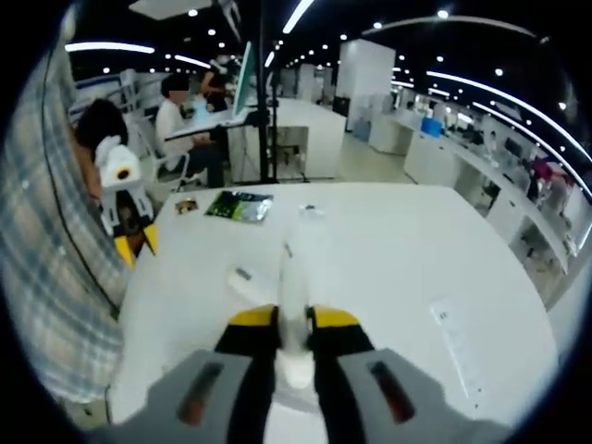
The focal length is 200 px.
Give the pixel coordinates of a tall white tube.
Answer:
(292, 287)

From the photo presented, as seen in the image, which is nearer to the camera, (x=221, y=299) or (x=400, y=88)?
(x=221, y=299)

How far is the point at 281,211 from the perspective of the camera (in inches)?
18.36

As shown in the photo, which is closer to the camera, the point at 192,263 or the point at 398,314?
the point at 398,314

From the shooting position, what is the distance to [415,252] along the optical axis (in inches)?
14.93

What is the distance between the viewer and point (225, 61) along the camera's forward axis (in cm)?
152.0

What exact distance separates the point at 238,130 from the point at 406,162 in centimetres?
233.2

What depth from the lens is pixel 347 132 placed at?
4.020m

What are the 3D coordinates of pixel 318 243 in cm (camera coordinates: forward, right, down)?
(38.9, 4.7, 4.8)

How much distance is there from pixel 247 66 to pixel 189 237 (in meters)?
0.486

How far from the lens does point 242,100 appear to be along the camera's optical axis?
53.9 cm

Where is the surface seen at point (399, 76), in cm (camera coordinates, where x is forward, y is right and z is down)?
(381.3, 298.9, -414.9)

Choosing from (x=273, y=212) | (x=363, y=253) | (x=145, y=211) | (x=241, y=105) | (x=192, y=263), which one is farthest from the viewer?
(x=241, y=105)

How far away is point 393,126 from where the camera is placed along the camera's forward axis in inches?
109.23

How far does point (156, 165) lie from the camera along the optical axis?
130.6 centimetres

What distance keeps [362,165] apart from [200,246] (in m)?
2.620

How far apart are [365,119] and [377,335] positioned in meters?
4.135

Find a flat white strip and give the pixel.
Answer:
(459, 342)

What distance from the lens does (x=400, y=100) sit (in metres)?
3.858
